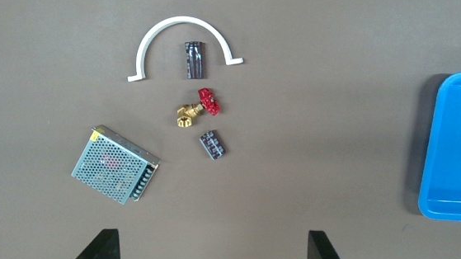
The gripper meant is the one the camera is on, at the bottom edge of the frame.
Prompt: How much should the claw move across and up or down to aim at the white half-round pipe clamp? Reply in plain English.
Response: Move 0.090 m to the left and 0.206 m up.

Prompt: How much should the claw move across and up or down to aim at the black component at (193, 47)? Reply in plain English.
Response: Move 0.058 m to the left and 0.163 m up.

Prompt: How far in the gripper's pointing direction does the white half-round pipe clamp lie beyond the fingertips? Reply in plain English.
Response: About 0.385 m, forward only.

